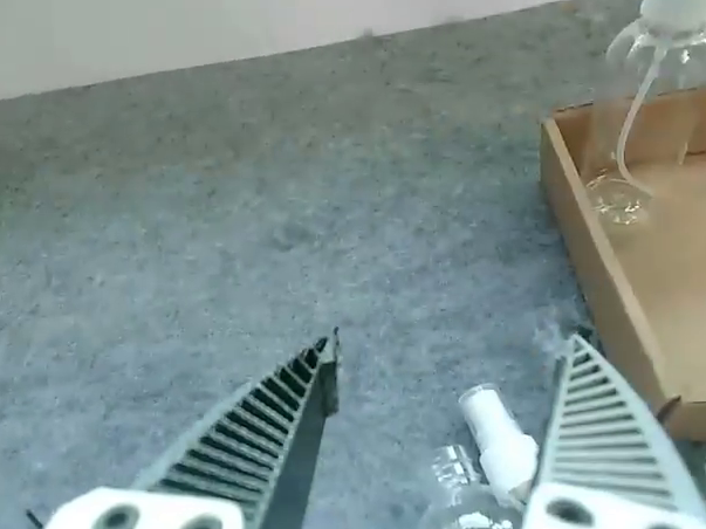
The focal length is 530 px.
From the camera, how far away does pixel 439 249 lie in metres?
0.269

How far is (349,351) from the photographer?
9.58 inches

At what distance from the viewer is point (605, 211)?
0.850 feet

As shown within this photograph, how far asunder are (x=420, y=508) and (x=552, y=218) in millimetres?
154

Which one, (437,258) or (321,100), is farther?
(321,100)

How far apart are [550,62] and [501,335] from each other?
0.206 meters

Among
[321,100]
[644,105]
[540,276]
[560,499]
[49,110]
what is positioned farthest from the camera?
[49,110]

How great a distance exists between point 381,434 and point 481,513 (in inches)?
1.90

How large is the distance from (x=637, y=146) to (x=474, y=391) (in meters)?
0.129

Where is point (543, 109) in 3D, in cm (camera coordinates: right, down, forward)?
(11.5, -9.3, 32.0)

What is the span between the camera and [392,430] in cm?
21.7

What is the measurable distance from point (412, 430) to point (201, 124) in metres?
0.263

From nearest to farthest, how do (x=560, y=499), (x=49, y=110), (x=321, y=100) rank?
(x=560, y=499) < (x=321, y=100) < (x=49, y=110)

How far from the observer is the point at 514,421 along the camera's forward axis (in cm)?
19.9

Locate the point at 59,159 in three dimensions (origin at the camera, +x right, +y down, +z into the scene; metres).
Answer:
(-0.209, -0.074, 0.378)

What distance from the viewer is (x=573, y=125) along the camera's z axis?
0.838 feet

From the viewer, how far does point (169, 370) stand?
25.5 centimetres

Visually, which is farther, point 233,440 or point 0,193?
point 0,193

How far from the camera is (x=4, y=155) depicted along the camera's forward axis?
0.396 meters

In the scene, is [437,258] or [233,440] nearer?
[233,440]

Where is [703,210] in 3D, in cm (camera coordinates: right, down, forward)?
(16.7, -2.6, 25.3)

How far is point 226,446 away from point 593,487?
2.32 inches

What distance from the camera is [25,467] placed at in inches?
9.34
